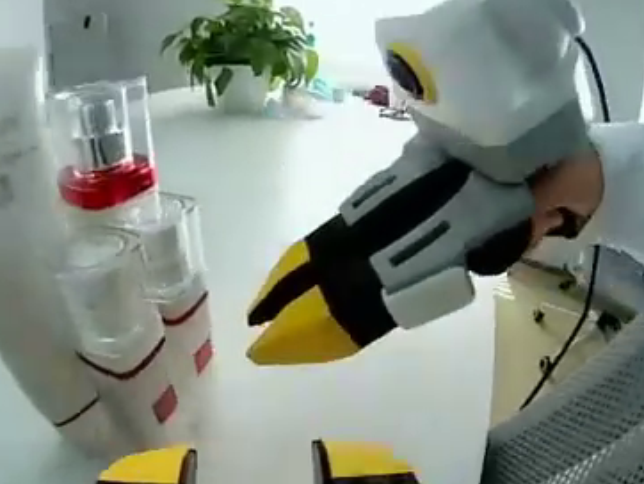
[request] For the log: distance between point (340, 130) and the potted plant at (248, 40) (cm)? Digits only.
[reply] 31.5
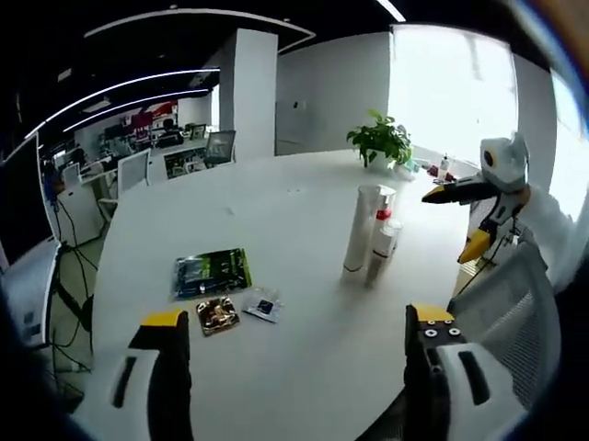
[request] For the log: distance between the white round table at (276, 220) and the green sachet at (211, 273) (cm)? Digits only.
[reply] 24.2
